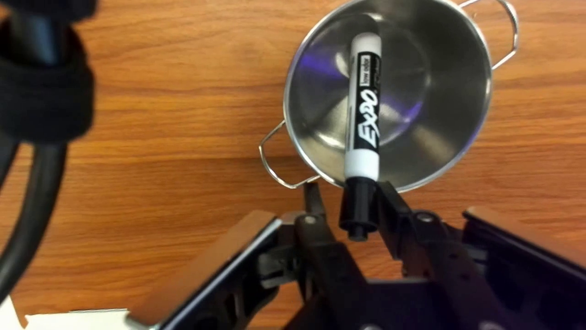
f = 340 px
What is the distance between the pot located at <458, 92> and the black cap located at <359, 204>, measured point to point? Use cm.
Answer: 8.1 cm.
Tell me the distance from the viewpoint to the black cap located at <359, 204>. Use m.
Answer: 0.149 m.
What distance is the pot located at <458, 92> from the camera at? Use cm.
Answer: 17.3 cm.
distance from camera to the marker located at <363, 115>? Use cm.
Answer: 16.5 cm.
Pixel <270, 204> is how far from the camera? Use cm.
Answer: 24.6 cm.
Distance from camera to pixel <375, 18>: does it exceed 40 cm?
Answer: No.
